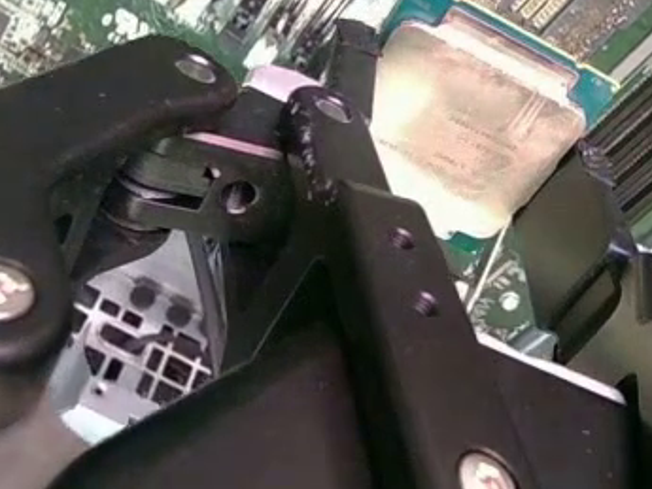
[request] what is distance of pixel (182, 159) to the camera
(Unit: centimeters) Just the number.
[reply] 10.1
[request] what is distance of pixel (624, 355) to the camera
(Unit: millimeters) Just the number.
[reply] 101
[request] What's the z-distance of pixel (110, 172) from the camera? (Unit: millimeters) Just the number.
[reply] 91
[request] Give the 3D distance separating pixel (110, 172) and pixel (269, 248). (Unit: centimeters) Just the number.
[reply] 2.7
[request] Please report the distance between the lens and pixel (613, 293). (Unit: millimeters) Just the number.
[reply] 115
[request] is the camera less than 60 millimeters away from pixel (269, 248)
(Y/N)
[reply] N
